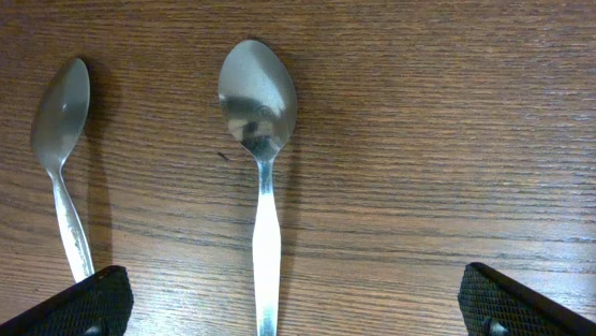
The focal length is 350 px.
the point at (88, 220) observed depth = 15.7 centimeters.
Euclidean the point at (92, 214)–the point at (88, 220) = 0.4 centimeters.
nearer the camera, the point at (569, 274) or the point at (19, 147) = The point at (569, 274).
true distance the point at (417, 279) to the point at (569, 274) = 5.4 centimeters.
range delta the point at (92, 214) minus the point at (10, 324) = 9.2 centimeters.
